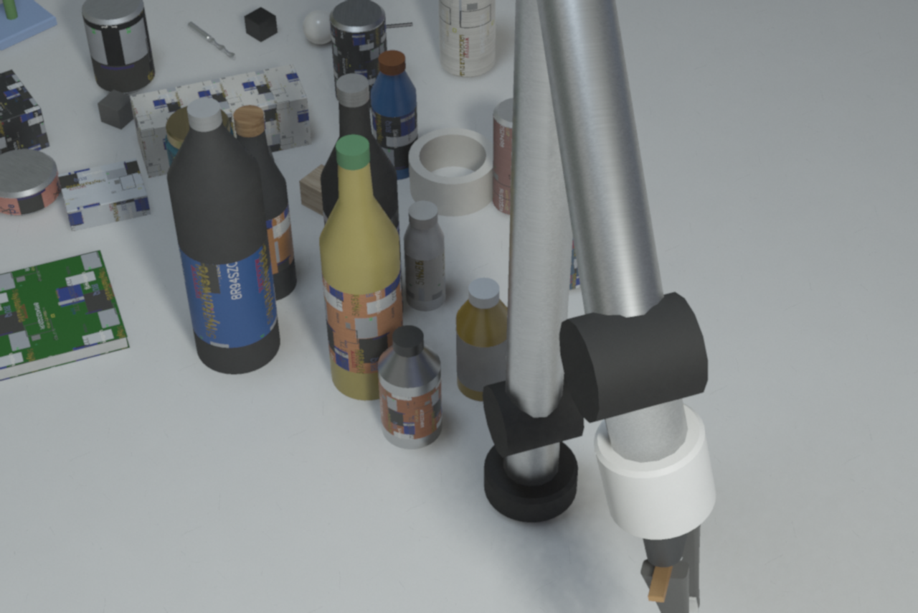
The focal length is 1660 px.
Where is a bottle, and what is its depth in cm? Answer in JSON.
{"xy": [224, 245], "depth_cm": 158.4}
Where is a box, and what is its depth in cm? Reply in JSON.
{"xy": [104, 194], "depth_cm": 186.6}
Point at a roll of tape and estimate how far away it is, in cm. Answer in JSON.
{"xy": [447, 155], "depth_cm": 192.9}
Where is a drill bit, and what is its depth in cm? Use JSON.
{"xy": [210, 39], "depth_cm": 211.5}
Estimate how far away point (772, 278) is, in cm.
180.2
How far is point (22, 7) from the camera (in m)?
2.154
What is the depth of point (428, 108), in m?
2.020
